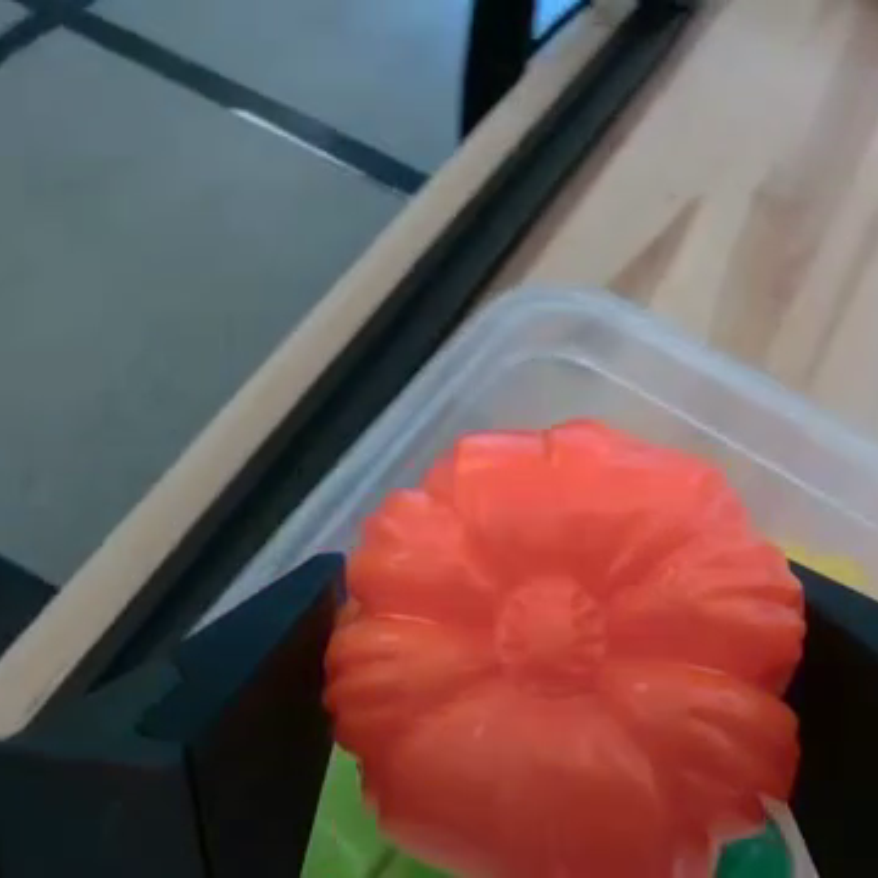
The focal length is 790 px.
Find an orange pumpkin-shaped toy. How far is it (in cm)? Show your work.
Position in the image: (564, 647)
Edge pixels: (330, 649), (798, 649)
Apparent size = 798 - 330 = 468 px
True size ≈ 4.6 cm
Depth = focal length × true size / apparent size = 790 × 4.6 / 468 = 7.8 cm
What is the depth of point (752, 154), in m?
0.324
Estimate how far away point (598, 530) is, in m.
0.080
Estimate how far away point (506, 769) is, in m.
0.069
